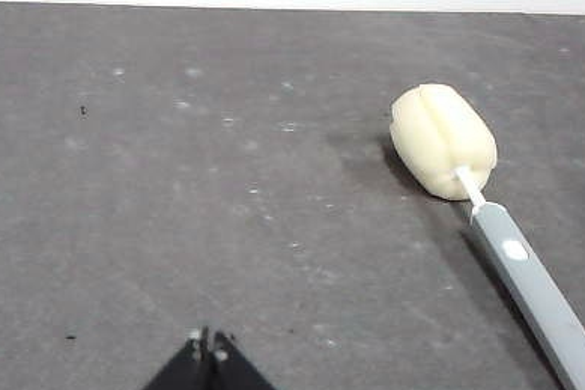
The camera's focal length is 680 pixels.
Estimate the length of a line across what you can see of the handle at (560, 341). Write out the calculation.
Physical size ≈ 2.0 cm
Endpoints: (544, 351), (583, 329)
Size in pixels = √((583 − 544)² + (351 − 329)²) = 45 px
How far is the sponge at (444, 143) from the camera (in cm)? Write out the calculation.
Physical size ≈ 7.7 cm
Endpoints: (403, 94), (481, 187)
Size in pixels = √((481 − 403)² + (187 − 94)²) = 121 px
Distance from the camera = focal length × physical size ÷ size in pixels = 680 × 7.7 ÷ 121 = 43.3 cm
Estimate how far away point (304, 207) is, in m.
0.409
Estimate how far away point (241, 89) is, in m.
0.559
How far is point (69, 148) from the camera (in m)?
0.452
